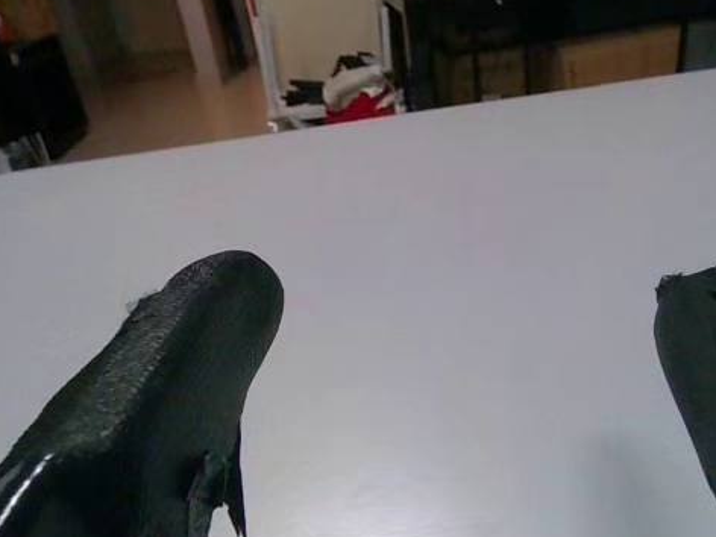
Q1. Tell me the distance from the viewpoint to pixel (119, 349). No need to be exact. Tell me briefly.
A1. Somewhere near 72 millimetres.

Q2. Is pixel (73, 392) nearer to the camera than pixel (361, 521), or the other way round? Answer in a sentence.
A2. Pixel (73, 392) is closer to the camera.

Q3. Which is the closer of the two, pixel (372, 515) or pixel (202, 328)? Answer in a sentence.
A3. Pixel (202, 328) is closest.

Q4. Give me the direct distance from pixel (254, 272) to pixel (119, 349). No need to be exact. Answer in a sentence.
A4. My estimate is 26 millimetres.

Q5. Find the real distance, not the image one, between pixel (202, 328) and pixel (710, 449). No need to be exact. Tell me briefly.
A5. About 71 millimetres apart.

Q6. Give an estimate of the distance between pixel (73, 392) and pixel (361, 521). No need to be exact. Answer in a sentence.
A6. It's about 177 millimetres.

Q7. Guess how far pixel (254, 272) is from the lens. No need to be exact. Tell me briefly.
A7. Depth: 94 millimetres.

